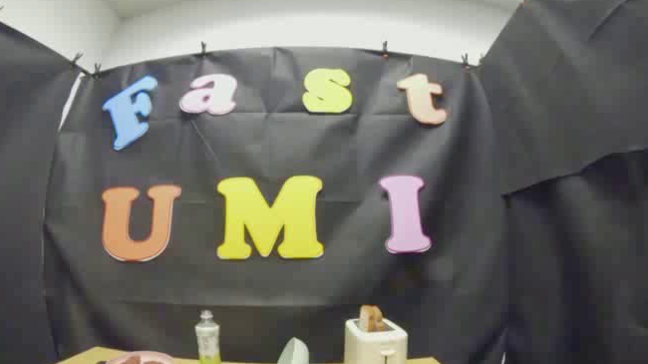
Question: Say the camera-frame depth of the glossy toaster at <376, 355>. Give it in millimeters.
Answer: 626 millimeters, roughly.

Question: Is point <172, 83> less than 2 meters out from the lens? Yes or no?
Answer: Yes.

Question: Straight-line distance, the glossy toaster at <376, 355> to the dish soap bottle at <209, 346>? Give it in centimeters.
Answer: ~42.5 centimeters

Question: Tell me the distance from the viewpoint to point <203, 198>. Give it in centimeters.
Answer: Roughly 107.3 centimeters from the viewpoint.

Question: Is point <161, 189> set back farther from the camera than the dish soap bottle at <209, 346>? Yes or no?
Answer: Yes.

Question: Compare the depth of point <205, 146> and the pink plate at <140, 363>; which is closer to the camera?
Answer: It looks like the pink plate at <140, 363> is nearer.

